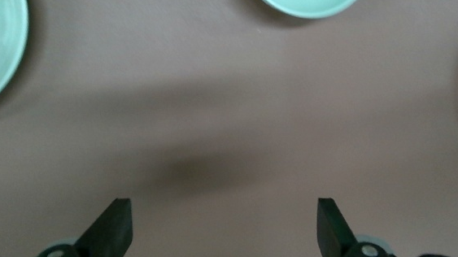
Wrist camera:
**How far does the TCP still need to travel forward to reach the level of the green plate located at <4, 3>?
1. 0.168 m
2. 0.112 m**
2.

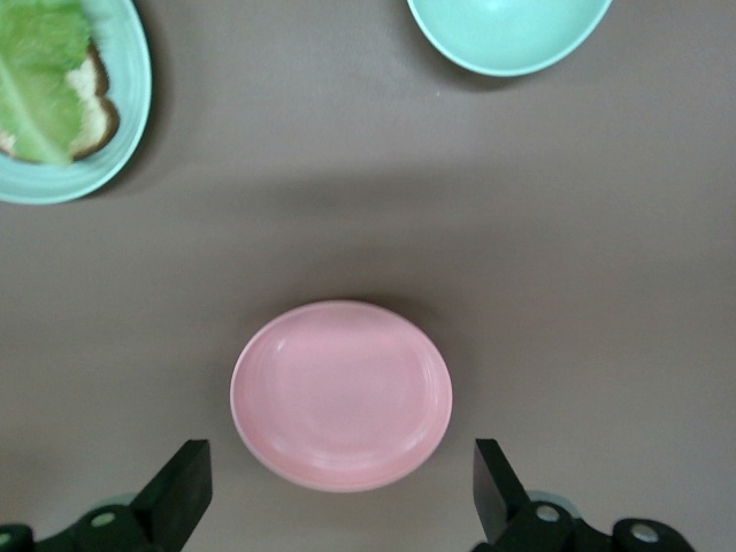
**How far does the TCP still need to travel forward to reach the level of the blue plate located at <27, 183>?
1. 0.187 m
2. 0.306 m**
1.

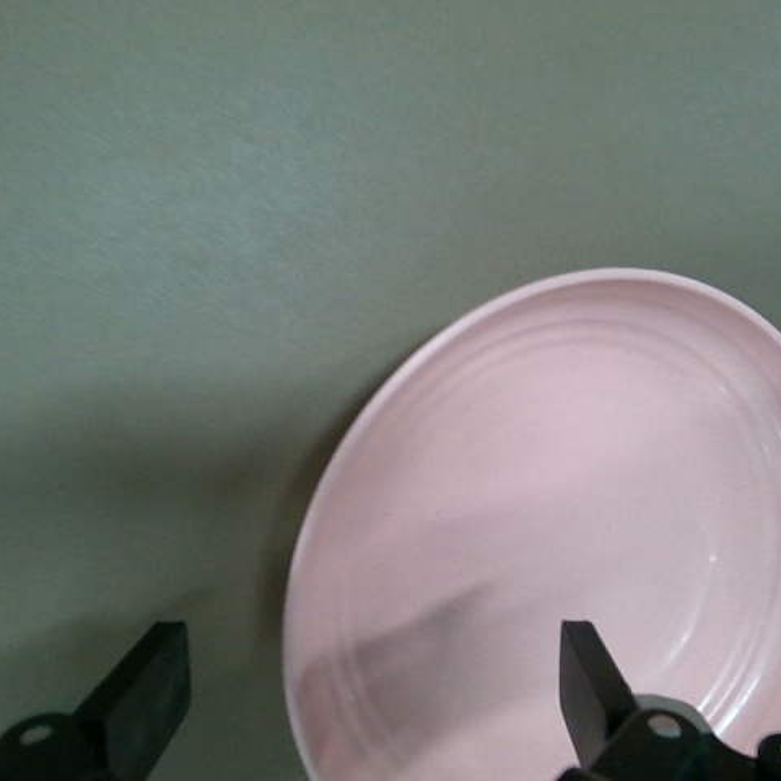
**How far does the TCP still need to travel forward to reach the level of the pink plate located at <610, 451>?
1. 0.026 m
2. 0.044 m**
2.

